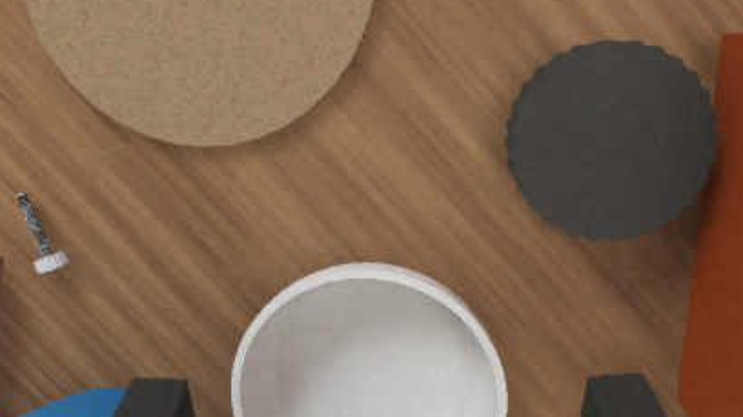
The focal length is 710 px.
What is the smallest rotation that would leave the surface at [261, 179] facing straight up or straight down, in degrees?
0

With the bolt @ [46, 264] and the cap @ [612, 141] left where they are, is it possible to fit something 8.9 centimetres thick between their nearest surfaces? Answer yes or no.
yes

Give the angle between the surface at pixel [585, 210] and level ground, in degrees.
0

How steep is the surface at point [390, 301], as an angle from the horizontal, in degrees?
0

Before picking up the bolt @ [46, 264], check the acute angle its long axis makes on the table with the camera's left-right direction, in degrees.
72

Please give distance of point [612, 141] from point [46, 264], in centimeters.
17.2

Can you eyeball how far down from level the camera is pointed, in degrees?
76

